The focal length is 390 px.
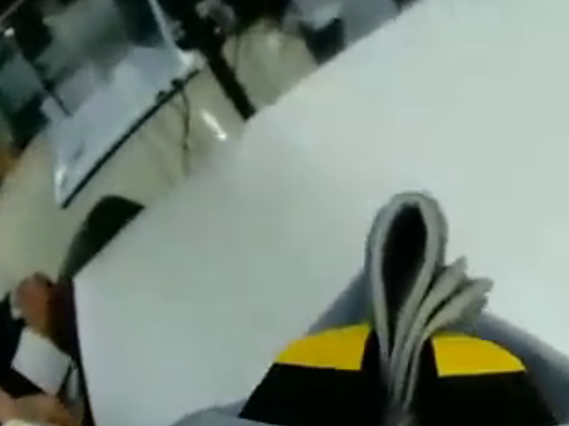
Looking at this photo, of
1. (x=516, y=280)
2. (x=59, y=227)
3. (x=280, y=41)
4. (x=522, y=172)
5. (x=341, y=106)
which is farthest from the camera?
(x=280, y=41)

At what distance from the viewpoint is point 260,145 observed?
1.655 feet

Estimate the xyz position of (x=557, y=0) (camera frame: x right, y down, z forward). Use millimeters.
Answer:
(393, -314, 407)

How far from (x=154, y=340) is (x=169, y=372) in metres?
0.046

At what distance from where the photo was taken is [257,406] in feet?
0.254

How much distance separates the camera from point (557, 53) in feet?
1.120

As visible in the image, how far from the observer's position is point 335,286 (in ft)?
1.019

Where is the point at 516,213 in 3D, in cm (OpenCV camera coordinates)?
(17.7, 0.4, 26.2)

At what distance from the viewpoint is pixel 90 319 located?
45.4cm

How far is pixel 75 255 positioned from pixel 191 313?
493 mm

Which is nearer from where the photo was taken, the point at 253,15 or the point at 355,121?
the point at 355,121

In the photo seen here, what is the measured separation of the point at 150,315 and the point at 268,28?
301.1 centimetres

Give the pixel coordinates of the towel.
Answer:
(410, 255)

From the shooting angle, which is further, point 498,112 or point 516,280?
point 498,112

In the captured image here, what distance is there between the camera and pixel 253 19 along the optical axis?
299.3 cm

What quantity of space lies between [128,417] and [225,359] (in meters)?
0.134

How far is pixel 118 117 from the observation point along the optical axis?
489mm

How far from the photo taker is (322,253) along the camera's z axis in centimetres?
33.9
